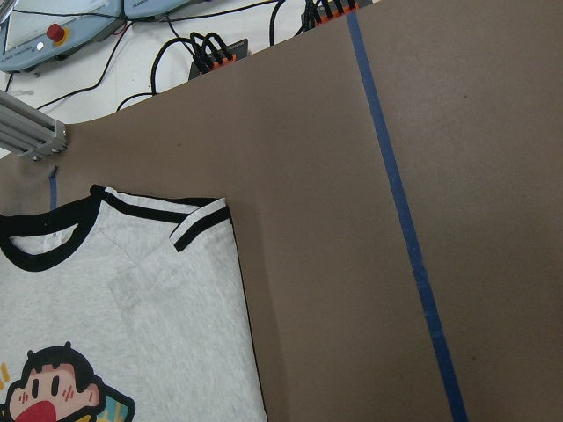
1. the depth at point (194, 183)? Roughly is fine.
roughly 44cm
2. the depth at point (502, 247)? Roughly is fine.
roughly 31cm
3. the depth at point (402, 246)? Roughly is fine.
roughly 34cm
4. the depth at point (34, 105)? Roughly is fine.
roughly 74cm
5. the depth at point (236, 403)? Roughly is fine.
roughly 34cm
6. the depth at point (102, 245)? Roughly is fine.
roughly 45cm
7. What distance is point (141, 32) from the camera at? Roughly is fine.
roughly 69cm
